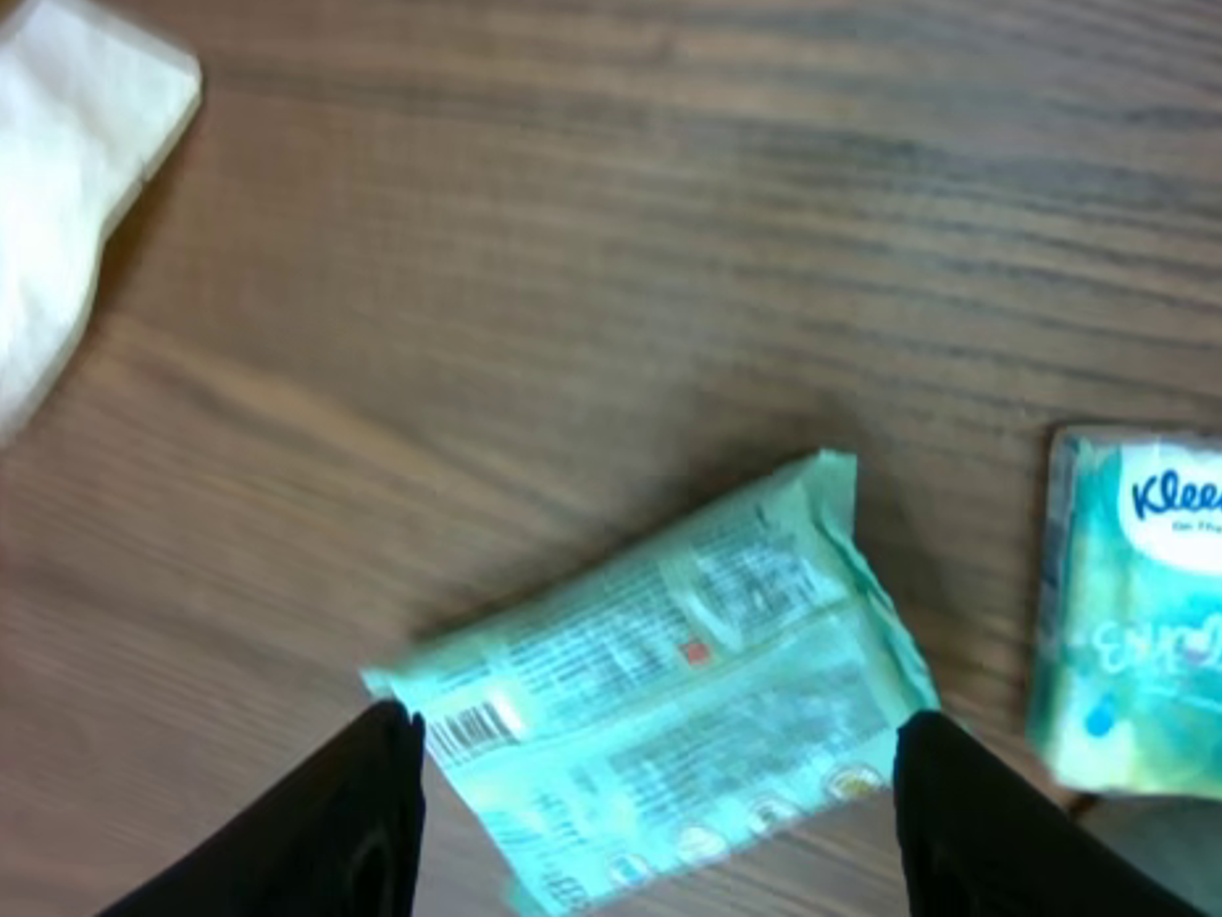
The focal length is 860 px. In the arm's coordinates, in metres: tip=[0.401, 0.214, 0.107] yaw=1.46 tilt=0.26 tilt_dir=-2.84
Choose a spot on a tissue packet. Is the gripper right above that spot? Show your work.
Tissue packet: at (1194, 521)
Spot straight below the gripper: (725, 534)
Error right in the picture ≈ 0.092 m
Error up in the picture ≈ 0.006 m
Picture right, in the arm's axes = (cos(yaw), sin(yaw)) = (cos(1.46), sin(1.46)) = (0.111, 0.994)
Picture up, in the arm's axes = (-sin(yaw), cos(yaw)) = (-0.994, 0.111)
Move = error right × picture right + error up × picture up = 0.092 × (0.111, 0.994) + 0.006 × (-0.994, 0.111) = (0.004, 0.092) m
Target = tip + move = (0.401, 0.214) + (0.004, 0.092) = (0.405, 0.306) m
Length of the move = √(0.004² + 0.092²) = 0.092 m
Lined up (within 0.02 m)? 0.092 ≥ 0.02, so no
